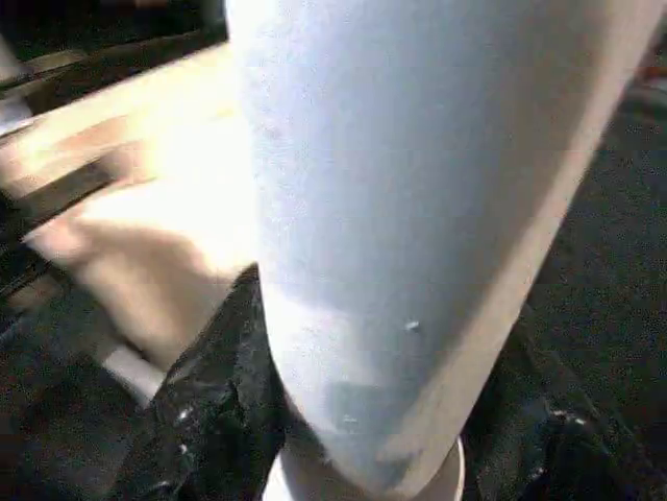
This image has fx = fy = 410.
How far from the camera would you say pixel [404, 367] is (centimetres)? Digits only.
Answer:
6.0
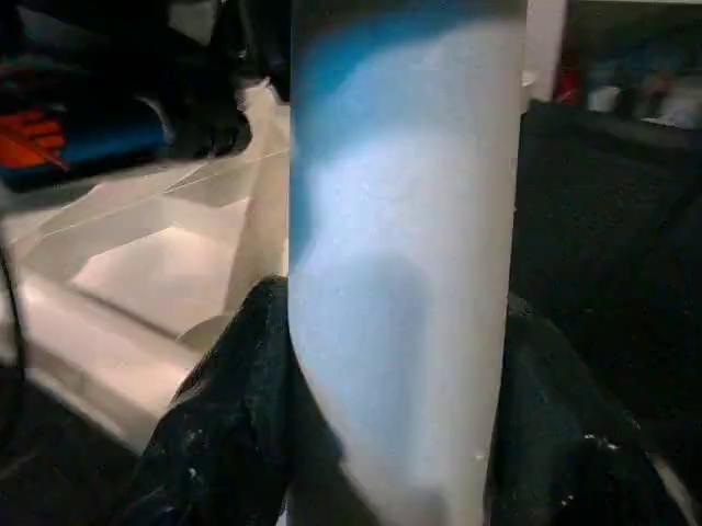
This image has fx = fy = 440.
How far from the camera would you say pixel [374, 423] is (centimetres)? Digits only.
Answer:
7.5
